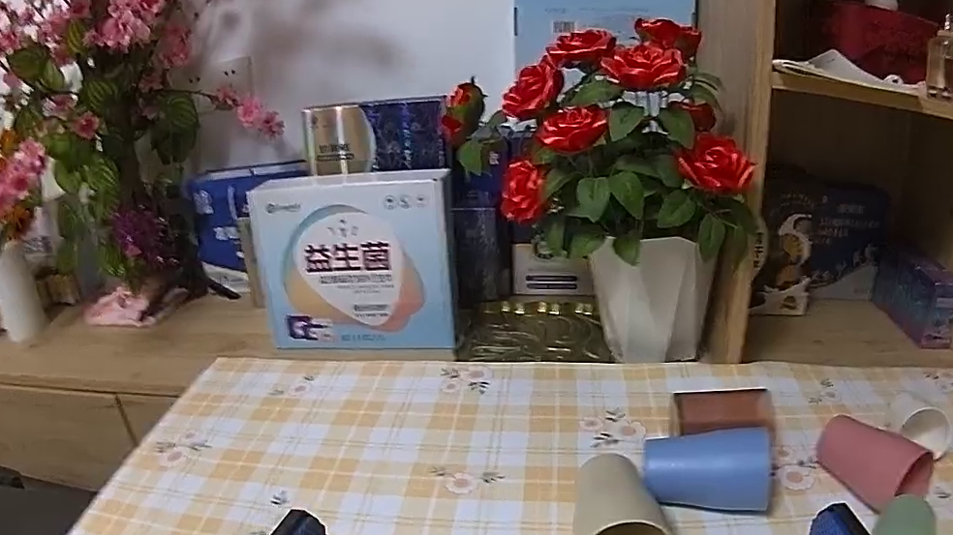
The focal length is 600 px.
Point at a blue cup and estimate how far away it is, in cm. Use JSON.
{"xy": [716, 467], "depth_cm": 46.8}
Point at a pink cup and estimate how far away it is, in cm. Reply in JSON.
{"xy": [877, 463], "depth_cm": 46.6}
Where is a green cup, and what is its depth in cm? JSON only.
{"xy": [905, 528], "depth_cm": 37.8}
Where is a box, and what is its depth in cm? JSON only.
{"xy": [355, 267], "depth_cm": 76.2}
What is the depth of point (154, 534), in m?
0.428
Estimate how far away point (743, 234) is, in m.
0.613
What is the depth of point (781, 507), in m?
0.497
